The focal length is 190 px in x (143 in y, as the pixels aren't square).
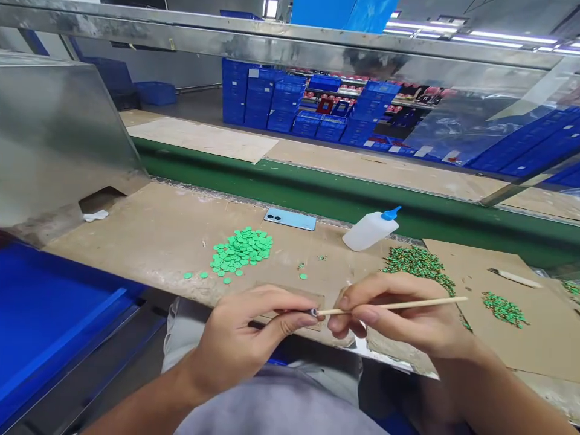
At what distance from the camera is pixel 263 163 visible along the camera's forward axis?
89.9 cm

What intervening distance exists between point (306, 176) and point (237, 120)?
2945mm

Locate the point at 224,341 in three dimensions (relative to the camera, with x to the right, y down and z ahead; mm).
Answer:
(-52, 131, 142)

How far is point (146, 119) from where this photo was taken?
1087 millimetres

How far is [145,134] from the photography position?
89.4cm

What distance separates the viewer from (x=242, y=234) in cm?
52.7

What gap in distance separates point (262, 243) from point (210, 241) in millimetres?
147

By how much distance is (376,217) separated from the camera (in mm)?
494

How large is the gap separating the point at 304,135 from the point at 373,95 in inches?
41.59

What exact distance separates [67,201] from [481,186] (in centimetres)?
174.0

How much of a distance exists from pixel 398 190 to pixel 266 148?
714 mm

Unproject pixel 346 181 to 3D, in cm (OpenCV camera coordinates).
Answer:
(24.8, -21.7, 90.4)

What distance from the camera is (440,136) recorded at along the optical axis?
1.662 ft

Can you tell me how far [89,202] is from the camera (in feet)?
1.66

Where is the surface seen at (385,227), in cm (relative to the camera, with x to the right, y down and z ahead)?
(22.5, 3.0, 49.9)

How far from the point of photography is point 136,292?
504 millimetres

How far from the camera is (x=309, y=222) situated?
2.051 ft
